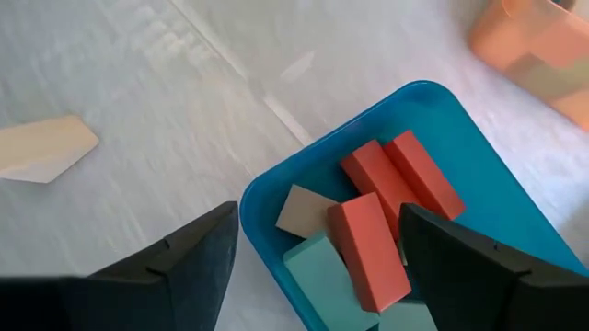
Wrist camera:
Query: What's the move from fingertips to the blue tray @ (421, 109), per gripper axis? Reply in plain English.
Result: In the end effector's own frame, reaching the blue tray takes a move of 63 mm to the right, 25 mm up and 76 mm forward.
Query: Up-down offset from the TCP line to the tan block @ (43, 145), per the wrist camera? Reply in plain English.
Result: Viewed through the wrist-mounted camera, the tan block @ (43, 145) is displaced vertically from the gripper's boresight by 3 mm up.
Query: How far ahead of the fingertips, along the approach axis, is the tan block @ (43, 145)? Reply in plain English.
Result: The along-axis distance from the fingertips to the tan block @ (43, 145) works out to 79 mm.
Query: How far are the gripper fingertips from the red bar block @ (356, 223)? Reply in plain English.
Result: Right now, the red bar block @ (356, 223) is 62 mm from the gripper tips.
Query: Where is the tan block @ (43, 145) left-right relative to the gripper fingers, and how far? Reply in plain English.
Result: I need to move sideways to line up with the tan block @ (43, 145), and the move is 165 mm to the left.
